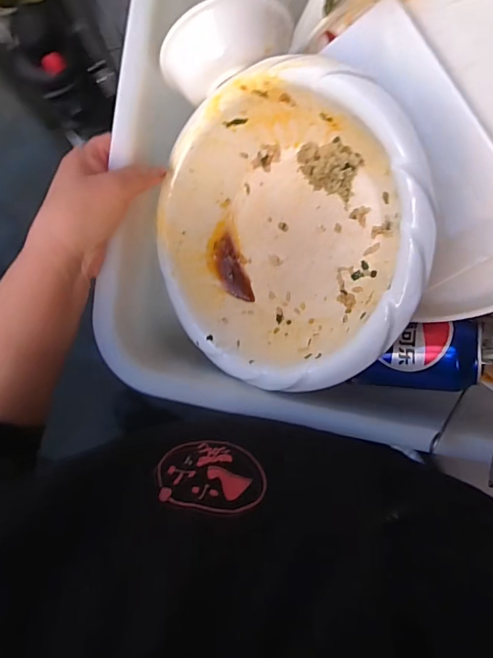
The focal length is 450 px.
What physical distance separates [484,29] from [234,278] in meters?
0.275

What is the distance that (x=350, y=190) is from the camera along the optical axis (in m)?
0.350

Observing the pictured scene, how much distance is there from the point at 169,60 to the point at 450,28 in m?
0.220

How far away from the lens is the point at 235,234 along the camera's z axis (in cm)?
42.5

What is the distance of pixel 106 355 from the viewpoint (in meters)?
0.365

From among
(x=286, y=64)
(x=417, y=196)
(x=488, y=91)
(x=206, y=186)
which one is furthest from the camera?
(x=206, y=186)

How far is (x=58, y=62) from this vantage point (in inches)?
39.51

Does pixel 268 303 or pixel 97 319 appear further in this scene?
pixel 268 303

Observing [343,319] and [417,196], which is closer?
[417,196]

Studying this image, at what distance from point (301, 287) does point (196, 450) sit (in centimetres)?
17.5

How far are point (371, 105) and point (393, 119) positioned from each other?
0.017 m

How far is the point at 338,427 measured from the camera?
1.212 ft

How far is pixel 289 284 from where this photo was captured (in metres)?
0.397

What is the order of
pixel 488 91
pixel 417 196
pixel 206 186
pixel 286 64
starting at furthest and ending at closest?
1. pixel 206 186
2. pixel 488 91
3. pixel 286 64
4. pixel 417 196

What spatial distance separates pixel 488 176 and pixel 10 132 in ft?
4.540

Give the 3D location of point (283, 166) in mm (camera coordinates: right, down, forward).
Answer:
(31, -139, 383)

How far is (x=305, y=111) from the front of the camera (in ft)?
1.103

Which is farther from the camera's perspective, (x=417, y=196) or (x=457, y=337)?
(x=457, y=337)

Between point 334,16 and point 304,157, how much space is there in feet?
0.407

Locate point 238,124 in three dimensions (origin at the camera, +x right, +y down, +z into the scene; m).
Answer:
(-0.007, -0.167, 0.366)

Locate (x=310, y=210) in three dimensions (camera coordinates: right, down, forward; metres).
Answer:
(0.053, -0.099, 0.373)

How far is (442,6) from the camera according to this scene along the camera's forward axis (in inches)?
13.68

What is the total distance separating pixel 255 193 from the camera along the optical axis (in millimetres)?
404
